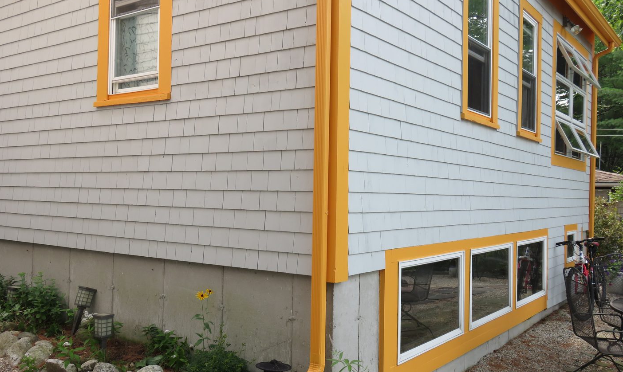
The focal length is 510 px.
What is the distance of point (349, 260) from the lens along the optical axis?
12.4ft

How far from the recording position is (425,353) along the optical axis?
4712 mm

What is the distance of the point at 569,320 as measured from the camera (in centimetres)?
790

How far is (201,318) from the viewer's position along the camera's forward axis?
4.33 metres

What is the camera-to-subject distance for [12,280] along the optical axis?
621 cm

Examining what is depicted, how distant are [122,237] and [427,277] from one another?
119 inches

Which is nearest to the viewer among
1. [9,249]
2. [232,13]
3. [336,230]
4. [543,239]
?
[336,230]

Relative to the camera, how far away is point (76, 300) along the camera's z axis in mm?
5378

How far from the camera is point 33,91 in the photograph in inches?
240

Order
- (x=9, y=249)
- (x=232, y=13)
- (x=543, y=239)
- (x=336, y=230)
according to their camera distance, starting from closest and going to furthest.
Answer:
(x=336, y=230) < (x=232, y=13) < (x=9, y=249) < (x=543, y=239)

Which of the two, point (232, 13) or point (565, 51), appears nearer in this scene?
point (232, 13)

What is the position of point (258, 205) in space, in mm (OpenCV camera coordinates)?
(-422, 155, 4062)

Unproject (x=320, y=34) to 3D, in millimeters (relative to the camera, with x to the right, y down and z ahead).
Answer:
(65, -1087, 3672)

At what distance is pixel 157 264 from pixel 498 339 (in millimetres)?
4239

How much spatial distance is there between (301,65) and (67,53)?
333cm

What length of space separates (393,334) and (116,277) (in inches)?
113

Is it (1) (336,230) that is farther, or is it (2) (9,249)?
(2) (9,249)

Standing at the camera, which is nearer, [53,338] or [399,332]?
[399,332]

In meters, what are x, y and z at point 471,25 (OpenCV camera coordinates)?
(1.79, -1.80, 5.72)

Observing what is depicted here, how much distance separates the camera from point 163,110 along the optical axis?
4834mm

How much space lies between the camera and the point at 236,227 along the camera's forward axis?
4210 millimetres

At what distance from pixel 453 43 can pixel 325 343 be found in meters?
3.36

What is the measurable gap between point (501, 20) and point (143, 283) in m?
5.19
